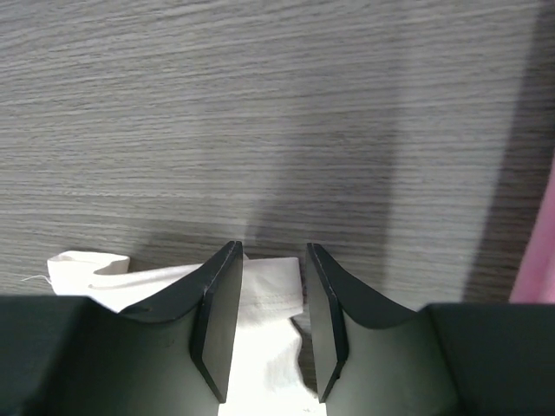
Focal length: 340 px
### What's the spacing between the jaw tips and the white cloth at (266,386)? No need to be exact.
3 inches

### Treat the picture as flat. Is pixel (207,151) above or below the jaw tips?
above

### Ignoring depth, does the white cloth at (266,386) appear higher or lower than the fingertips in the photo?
lower

